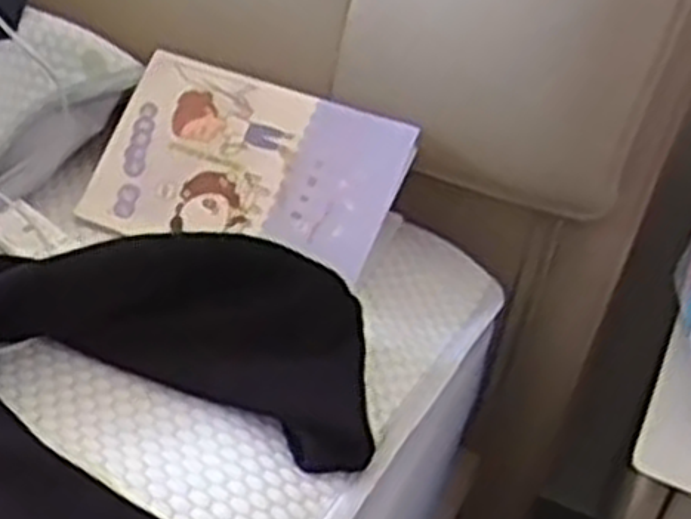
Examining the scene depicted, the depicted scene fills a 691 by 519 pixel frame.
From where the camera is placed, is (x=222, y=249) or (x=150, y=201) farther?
(x=150, y=201)

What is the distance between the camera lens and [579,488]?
1.206 m

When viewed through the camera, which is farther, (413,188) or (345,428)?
(413,188)

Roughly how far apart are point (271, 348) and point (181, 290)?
6.1 centimetres

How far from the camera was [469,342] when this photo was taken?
0.745 m

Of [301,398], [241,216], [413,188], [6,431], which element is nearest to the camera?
[6,431]

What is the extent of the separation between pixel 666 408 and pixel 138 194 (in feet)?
1.199

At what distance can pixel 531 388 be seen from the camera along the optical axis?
1075 millimetres

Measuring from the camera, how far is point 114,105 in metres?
0.816

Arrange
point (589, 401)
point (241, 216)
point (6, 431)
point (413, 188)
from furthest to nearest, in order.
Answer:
point (589, 401), point (413, 188), point (241, 216), point (6, 431)

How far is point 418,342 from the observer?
730 millimetres

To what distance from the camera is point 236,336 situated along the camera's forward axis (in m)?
0.638

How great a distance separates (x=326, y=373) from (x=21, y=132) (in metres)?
0.289

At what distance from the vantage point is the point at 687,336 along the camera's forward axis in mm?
767

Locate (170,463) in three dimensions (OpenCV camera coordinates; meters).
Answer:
(-0.092, 0.108, 0.583)

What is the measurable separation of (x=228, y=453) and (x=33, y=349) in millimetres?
134

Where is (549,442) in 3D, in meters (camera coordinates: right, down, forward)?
(0.202, 0.185, 1.167)

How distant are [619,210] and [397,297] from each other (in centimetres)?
15.7

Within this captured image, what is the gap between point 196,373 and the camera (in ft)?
2.082

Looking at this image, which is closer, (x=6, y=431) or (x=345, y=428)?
(x=6, y=431)

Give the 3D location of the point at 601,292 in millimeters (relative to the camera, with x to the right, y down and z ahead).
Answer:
(190, 25, 883)

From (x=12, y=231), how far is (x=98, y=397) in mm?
156

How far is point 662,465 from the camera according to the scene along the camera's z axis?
696 millimetres
